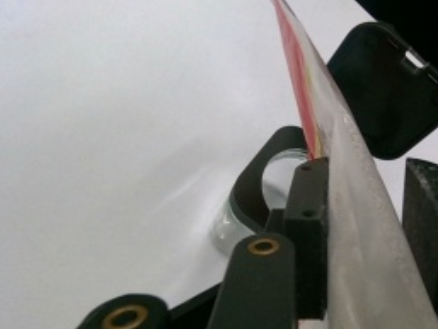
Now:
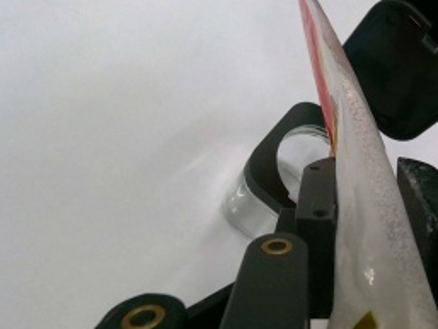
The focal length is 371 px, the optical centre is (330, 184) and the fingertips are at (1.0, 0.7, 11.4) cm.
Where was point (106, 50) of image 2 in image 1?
[90, 79]
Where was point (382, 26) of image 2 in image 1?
[361, 48]
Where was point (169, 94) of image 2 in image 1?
[154, 122]
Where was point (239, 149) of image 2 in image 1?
[225, 175]
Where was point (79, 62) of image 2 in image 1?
[62, 92]
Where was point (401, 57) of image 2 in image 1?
[380, 78]
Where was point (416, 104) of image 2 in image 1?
[399, 124]
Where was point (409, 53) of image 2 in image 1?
[388, 75]
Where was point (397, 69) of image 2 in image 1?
[377, 90]
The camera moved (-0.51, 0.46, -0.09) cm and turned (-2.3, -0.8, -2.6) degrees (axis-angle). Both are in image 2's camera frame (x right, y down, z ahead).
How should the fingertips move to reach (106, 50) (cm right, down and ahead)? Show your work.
Same point in image 1: (90, 79)
Lens distortion: small
Corrected for the turn = (90, 79) rotated by (2.3, 0.8, 2.6) degrees = (100, 53)
Disparity in x = 100 − 106 = -6 px, too small to triangulate
Depth by eye ≈ 27.4 cm
Right of the camera ≈ -16.7 cm
Down from the camera ≈ -10.0 cm
From the fingertips = (right, down, depth) − fingertips = (-16.7, -10.0, 27.4) − (1.0, 0.7, 11.4) = (-17.7, -10.7, 16.0) cm
Would closing now pinch that exact spot? no
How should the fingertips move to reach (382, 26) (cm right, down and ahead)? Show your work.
Same point in image 1: (361, 48)
Lens distortion: small
Corrected for the turn = (361, 48) rotated by (2.3, 0.8, 2.6) degrees = (373, 32)
Disparity in x = 373 − 382 = -9 px, too small to triangulate
Depth by eye ≈ 19.9 cm
Right of the camera = (x − centre x) × depth / focal length = (382 − 330) × 19.9 / 371 = 2.8 cm
Down from the camera = (y − centre y) × depth / focal length = (26 − 184) × 19.9 / 371 = -8.5 cm
From the fingertips = (right, down, depth) − fingertips = (2.8, -8.5, 19.9) − (1.0, 0.7, 11.4) = (1.8, -9.2, 8.5) cm
Would closing now pinch that exact spot? no
